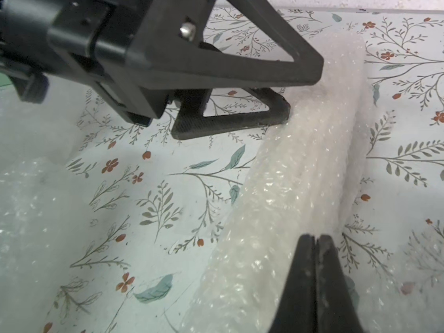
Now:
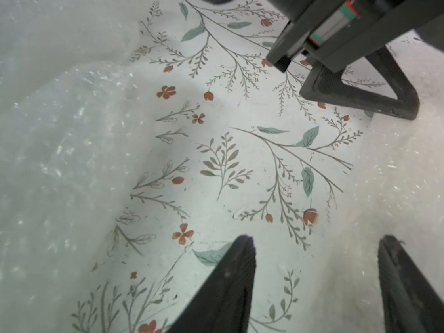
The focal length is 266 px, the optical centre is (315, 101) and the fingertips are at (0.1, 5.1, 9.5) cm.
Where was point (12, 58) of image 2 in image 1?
out of view
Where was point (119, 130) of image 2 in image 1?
[30, 212]
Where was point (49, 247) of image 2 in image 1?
out of view
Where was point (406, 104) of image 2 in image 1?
[273, 112]
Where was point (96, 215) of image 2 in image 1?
[19, 290]
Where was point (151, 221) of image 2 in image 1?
[98, 281]
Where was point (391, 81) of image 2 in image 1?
[258, 96]
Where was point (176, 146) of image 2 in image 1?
[119, 208]
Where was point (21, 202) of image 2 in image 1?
out of view
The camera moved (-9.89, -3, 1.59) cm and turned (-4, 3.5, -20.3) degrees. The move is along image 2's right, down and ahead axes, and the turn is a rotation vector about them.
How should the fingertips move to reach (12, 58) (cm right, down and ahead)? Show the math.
Match in image 1: out of view, so can't triangulate
Depth by eye: about 18.2 cm
Right of the camera: about -20.9 cm
Down from the camera: about -2.7 cm
Offset = (right, down, depth) - fingertips = (-20.9, -2.7, 18.2) - (0.1, 5.1, 9.5) = (-21.0, -7.8, 8.7) cm
Between the fingers? no
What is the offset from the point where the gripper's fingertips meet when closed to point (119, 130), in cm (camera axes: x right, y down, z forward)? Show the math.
Match in image 1: (30, 212)
Lens distortion: small
Without the rotation = (30, 212) rotated by (4, -3.5, 20.3) degrees = (-22, 85)
Disparity in x = -22 - 119 = -141 px
Pixels from centre = -22 - 315 = -337 px
Depth = (focal length * move right - pixels from centre * move ahead) / disparity = (266 * (-9.89) - (-337) * 1.59) / (-141) = (-2630.74 - (-535.83)) / (-141) = -2094.91 / (-141) = 14.9 cm
Right of the camera = (x - centre x) * depth / focal length = (119 - 315) * 14.9 / 266 = -11.0 cm
Down from the camera = (y - centre y) * depth / focal length = (130 - 101) * 14.9 / 266 = 1.6 cm
Offset = (right, down, depth) - fingertips = (-11.0, 1.6, 14.9) - (0.1, 5.1, 9.5) = (-11.1, -3.5, 5.4) cm
Between the fingers? no
